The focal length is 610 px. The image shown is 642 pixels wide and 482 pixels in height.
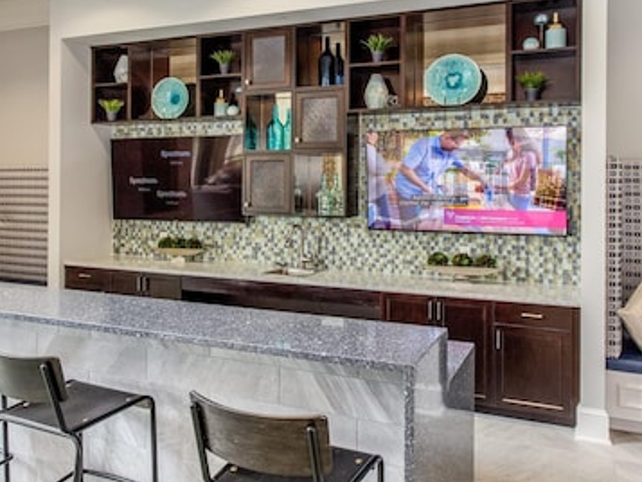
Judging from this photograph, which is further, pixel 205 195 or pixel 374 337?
pixel 205 195

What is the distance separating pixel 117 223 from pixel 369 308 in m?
2.64

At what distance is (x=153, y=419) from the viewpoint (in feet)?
7.57

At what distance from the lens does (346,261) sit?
15.0 ft

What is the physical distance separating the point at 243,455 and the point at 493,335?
2.32 m

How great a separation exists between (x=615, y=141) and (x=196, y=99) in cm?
309

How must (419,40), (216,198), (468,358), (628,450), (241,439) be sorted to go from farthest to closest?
(216,198)
(419,40)
(628,450)
(468,358)
(241,439)

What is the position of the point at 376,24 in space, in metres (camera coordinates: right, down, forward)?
(0.39, -1.52, 4.11)

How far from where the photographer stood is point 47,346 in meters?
2.61

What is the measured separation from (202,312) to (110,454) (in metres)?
0.73

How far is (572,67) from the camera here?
147 inches

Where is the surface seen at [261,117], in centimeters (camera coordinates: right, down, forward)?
(-46, -95, 458)

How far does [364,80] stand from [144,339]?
2.69 metres

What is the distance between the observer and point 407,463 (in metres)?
1.77

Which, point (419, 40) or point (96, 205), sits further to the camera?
point (96, 205)

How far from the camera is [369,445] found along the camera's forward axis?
80.8 inches

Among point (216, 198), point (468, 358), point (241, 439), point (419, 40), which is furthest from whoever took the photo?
point (216, 198)

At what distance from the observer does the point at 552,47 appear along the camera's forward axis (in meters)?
3.52

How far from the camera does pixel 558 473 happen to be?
3181mm

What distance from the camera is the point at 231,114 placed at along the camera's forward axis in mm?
4686

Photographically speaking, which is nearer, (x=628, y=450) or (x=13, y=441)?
(x=13, y=441)

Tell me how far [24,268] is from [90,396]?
4031 millimetres

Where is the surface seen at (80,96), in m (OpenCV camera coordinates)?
(-2.05, -1.24, 5.07)
